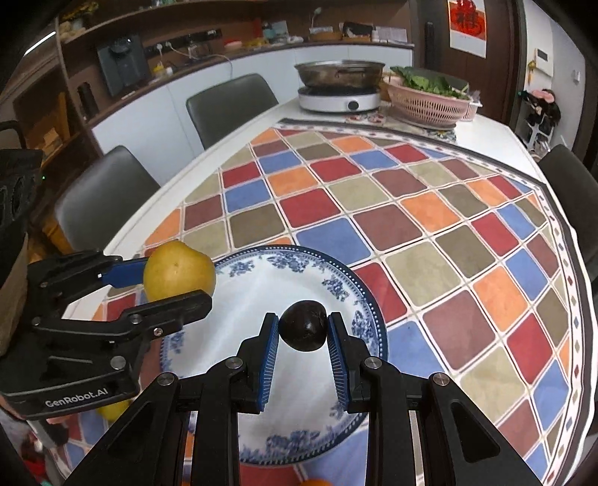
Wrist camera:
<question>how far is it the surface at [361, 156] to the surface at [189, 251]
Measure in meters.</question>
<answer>roughly 0.350 m</answer>
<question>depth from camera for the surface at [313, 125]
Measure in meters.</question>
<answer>roughly 0.495 m</answer>
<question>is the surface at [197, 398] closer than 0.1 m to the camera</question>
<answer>yes</answer>
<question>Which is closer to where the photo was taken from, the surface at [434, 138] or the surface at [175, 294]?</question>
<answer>the surface at [175, 294]</answer>
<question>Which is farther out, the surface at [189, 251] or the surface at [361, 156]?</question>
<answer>the surface at [361, 156]</answer>
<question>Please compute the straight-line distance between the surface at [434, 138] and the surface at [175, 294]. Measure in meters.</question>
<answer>roughly 0.558 m</answer>
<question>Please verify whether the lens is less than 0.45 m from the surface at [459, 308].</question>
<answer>yes</answer>
